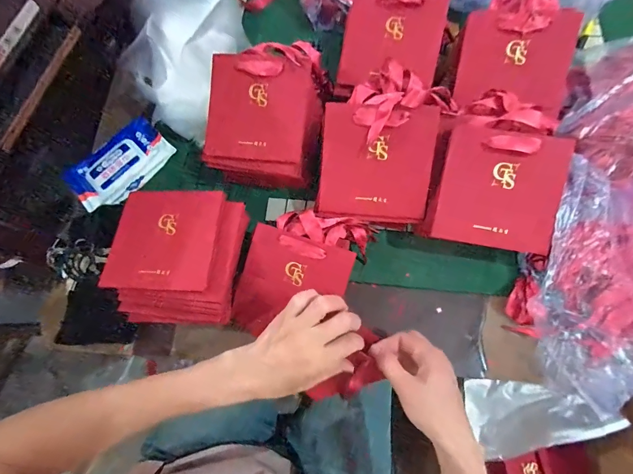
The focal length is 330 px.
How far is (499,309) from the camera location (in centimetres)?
44.4

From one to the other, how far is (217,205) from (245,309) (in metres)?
0.145

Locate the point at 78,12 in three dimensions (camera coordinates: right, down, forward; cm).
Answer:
(-34.5, -32.5, 47.3)

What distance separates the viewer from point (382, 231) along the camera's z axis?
489 mm

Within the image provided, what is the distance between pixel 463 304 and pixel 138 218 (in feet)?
1.491

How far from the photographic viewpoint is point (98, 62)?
539mm

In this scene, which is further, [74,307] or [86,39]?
[86,39]

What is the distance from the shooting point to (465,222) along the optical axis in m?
0.416

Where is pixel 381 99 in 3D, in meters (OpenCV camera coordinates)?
(0.080, -0.171, 0.416)

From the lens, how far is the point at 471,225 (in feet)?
1.359

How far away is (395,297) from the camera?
46.1cm

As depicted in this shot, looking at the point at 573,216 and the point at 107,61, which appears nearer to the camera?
the point at 573,216

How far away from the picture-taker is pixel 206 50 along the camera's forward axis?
45.4 centimetres

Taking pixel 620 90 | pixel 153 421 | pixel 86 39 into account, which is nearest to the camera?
pixel 153 421

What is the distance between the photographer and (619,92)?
17.39 inches

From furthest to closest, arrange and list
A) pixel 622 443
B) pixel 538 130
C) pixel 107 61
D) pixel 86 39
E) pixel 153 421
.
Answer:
pixel 622 443 > pixel 107 61 > pixel 86 39 > pixel 538 130 > pixel 153 421

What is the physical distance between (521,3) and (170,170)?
56.1cm

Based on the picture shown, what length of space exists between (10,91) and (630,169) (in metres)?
0.758

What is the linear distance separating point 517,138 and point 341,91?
0.856 ft

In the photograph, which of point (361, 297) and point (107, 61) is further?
point (107, 61)

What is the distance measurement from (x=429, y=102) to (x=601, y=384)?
14.63 inches

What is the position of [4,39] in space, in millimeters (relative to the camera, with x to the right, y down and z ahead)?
(-356, -225, 370)

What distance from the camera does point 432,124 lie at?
0.404 meters
